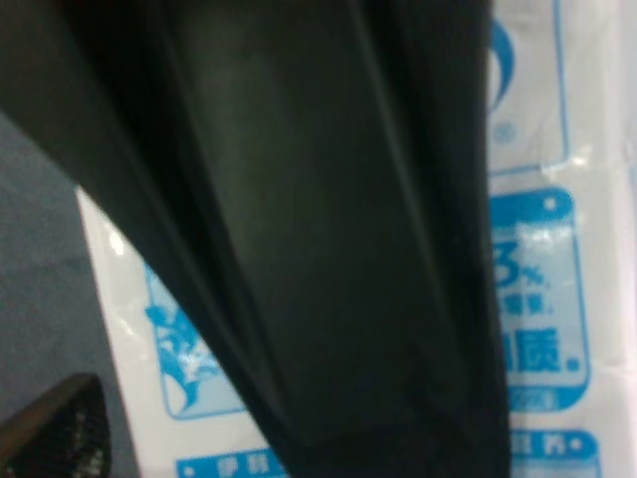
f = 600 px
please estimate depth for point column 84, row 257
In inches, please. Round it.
15 inches.
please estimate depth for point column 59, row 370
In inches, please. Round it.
14 inches.
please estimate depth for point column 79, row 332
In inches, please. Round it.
14 inches.
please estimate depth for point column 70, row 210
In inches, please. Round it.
16 inches.
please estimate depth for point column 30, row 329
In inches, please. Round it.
14 inches.
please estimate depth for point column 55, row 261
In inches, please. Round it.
15 inches.
